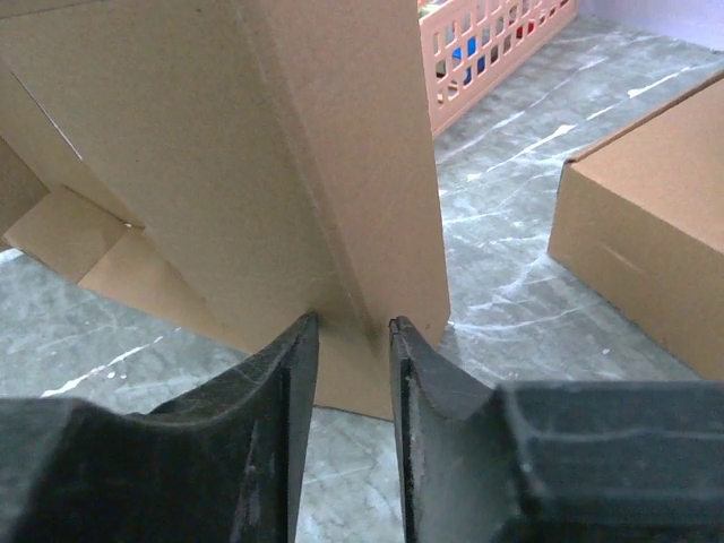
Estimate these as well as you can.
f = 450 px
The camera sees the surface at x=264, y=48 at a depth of 3.4 inches.
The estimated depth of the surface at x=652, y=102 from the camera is 13.1 inches.
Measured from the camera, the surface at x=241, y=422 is 2.7 inches away.
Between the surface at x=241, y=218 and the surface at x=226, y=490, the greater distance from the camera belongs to the surface at x=241, y=218.
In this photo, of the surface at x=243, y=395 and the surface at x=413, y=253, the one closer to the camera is the surface at x=243, y=395.
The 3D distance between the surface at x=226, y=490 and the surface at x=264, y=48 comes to 3.1 inches.
